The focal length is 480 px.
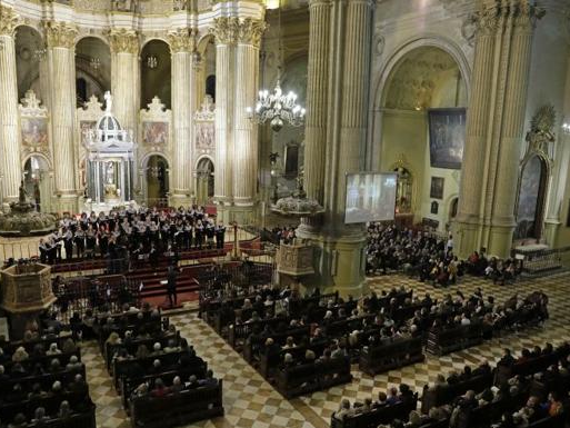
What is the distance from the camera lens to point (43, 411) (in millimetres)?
7608

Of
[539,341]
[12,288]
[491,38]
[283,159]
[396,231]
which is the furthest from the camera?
[283,159]

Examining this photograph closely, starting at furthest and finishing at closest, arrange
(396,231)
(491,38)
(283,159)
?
(283,159), (396,231), (491,38)

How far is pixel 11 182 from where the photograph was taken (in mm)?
22971

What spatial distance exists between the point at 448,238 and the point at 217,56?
49.6 feet

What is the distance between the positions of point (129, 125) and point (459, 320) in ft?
69.1

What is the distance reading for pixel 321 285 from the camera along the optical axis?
15.5 meters

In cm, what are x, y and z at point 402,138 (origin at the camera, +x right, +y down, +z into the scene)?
(661, -426, 2729)

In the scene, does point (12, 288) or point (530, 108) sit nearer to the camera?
point (12, 288)

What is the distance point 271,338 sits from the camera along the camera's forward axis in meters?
11.3

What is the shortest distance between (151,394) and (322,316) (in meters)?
5.94

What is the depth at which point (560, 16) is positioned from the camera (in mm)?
20495

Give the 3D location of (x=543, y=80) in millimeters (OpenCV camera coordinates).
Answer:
(10877, -5616, 20701)

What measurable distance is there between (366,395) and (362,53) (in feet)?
32.0

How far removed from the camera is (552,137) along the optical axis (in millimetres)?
21332

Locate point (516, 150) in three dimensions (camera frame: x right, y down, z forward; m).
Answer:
(9.26, -2.54, 19.68)

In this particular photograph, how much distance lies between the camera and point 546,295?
16.2 metres

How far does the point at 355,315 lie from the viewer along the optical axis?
13168 millimetres

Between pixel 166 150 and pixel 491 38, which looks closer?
pixel 491 38

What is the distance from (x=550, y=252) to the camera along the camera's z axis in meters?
20.4

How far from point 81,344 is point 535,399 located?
10204 millimetres

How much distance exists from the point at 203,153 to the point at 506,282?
17.0 m

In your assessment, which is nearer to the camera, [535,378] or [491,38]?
[535,378]
